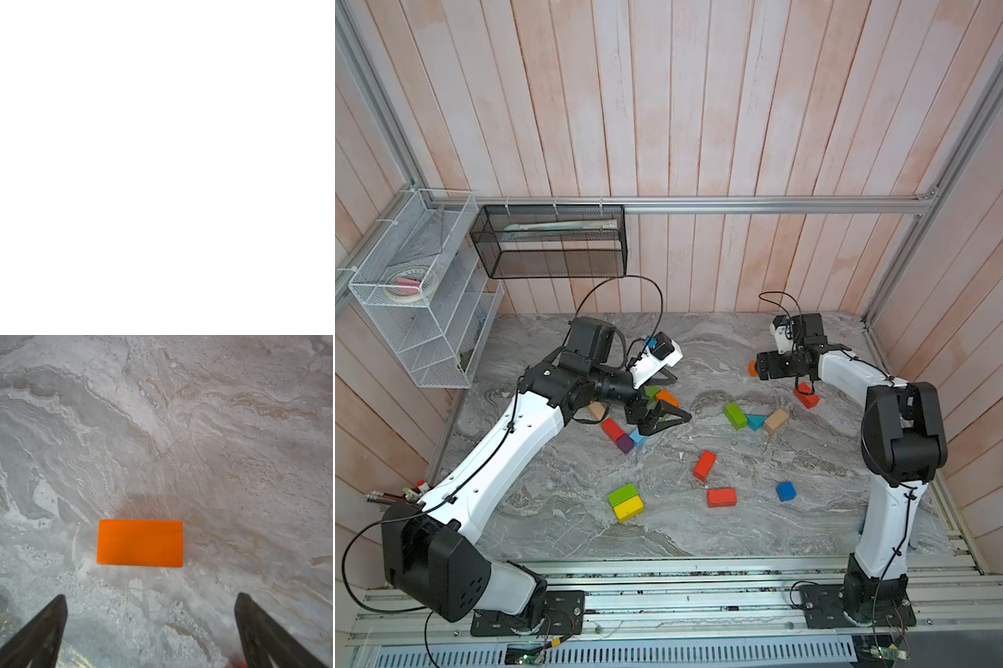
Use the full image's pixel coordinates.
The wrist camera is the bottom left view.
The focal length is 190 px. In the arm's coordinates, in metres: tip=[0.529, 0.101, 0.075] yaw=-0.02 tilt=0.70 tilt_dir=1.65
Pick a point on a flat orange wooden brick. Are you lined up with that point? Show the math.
Flat orange wooden brick: pixel (140, 543)
Going straight down, the gripper lands at: (159, 583)
Offset right in the picture ≈ -0.012 m
Offset up in the picture ≈ 0.029 m
Picture right, in the arm's axes = (cos(yaw), sin(yaw)) = (cos(-0.02), sin(-0.02)) = (1.000, -0.020)
Picture up, in the arm's axes = (-sin(yaw), cos(yaw)) = (0.020, 1.000)
Move = offset right * picture right + offset up * picture up = -0.012 * (1.000, -0.020) + 0.029 * (0.020, 1.000) = (-0.011, 0.029) m
Target = tip + move = (0.529, 0.101) + (-0.011, 0.029) = (0.518, 0.130) m
Distance to move = sqrt((-0.011)^2 + 0.029^2) = 0.031 m
Lined up (within 0.02 m)? 0.031 >= 0.02, so no
